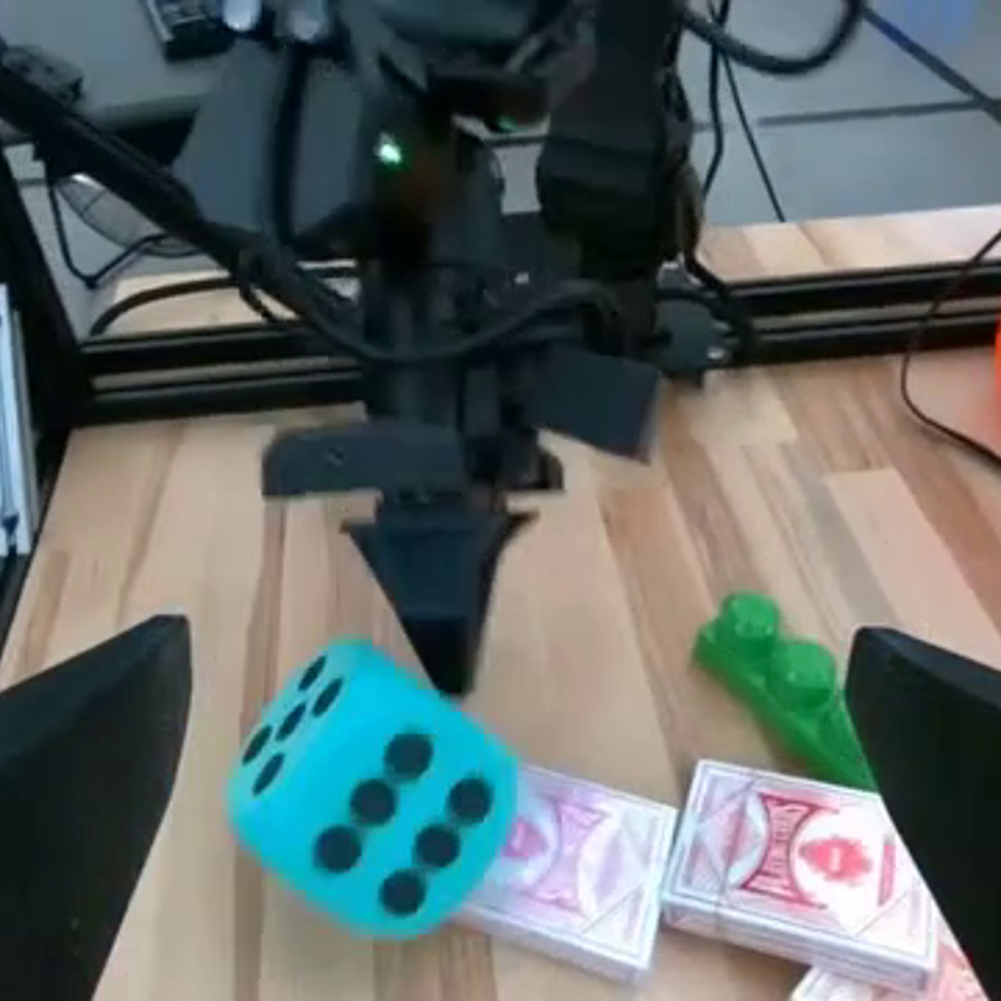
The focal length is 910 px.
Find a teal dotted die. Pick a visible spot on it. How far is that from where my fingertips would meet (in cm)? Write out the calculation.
Where the fingertips would meet: at (529, 659), depth ≈ 10.9 cm
Teal dotted die: at (373, 779), depth ≈ 29.4 cm
Forward = object depth - fingertip depth = 29.4 - 10.9 = 18.5 cm
Right of the fingertips ≈ -3.2 cm
Down from the fingertips ≈ 7.1 cm
Straight-line distance = √(forward² + right² + down²) = √(18.5² + (-3.2)² + 7.1²) = 20.1 cm
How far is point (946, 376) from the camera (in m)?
0.578
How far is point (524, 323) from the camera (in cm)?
32.2
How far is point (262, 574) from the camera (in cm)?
48.8
